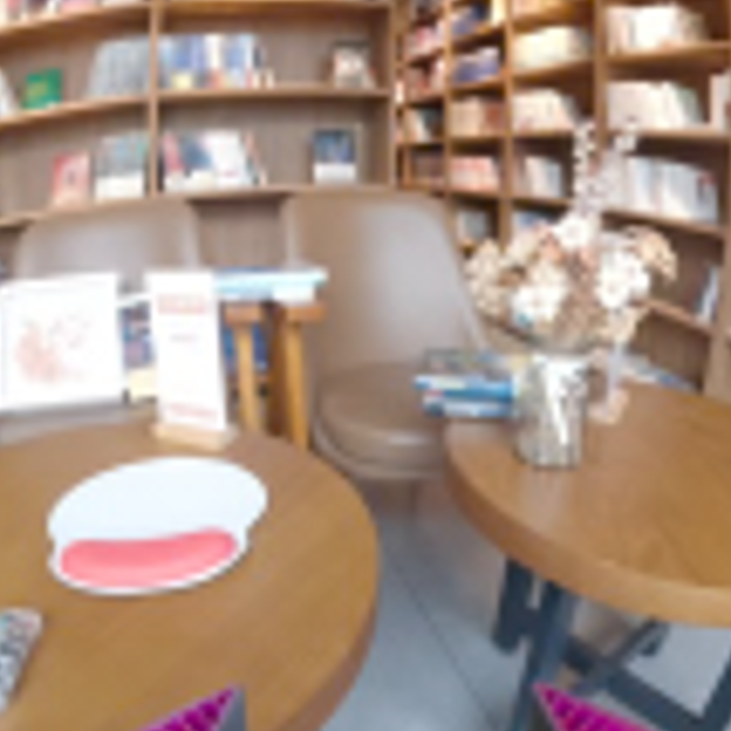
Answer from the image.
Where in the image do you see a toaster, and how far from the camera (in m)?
Can't see any toaster.
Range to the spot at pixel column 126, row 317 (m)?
1.23 meters.
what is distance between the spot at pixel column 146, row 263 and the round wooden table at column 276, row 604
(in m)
1.05 meters.
